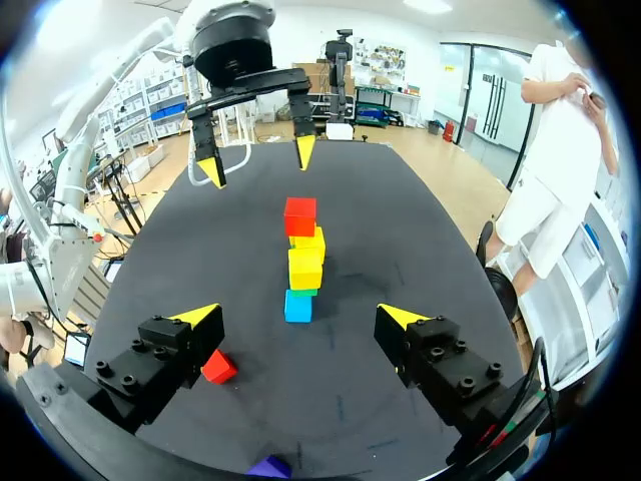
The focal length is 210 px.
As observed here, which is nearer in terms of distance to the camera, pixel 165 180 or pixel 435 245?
pixel 435 245

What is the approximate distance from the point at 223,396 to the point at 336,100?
2.690m

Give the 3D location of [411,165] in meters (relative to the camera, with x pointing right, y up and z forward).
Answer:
(1.280, 0.825, 2.283)

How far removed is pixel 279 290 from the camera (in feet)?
0.904

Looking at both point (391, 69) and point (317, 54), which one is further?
point (391, 69)

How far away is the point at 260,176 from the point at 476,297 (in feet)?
1.688

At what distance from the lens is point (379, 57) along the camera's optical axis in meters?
2.925

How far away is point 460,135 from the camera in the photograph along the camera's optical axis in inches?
121.94

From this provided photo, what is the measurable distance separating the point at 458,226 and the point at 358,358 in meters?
1.823

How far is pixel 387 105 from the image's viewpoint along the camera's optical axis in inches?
137.24

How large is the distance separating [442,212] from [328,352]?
378mm

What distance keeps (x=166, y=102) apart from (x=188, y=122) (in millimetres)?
726

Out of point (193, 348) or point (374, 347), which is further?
point (374, 347)

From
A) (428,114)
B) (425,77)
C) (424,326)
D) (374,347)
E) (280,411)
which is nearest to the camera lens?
(424,326)

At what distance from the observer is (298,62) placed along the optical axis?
2.886m

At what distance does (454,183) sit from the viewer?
2.039 metres

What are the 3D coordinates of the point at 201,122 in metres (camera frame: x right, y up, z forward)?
(-0.112, 0.118, 0.184)

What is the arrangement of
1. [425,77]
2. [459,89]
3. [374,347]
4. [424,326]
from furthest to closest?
[425,77]
[459,89]
[374,347]
[424,326]

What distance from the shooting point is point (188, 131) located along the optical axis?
3.522m

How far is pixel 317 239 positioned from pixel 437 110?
525.5 cm

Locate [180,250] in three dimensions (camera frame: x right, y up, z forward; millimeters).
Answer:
(-220, -30, 324)

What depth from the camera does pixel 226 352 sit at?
209 millimetres

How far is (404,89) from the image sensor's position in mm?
3332
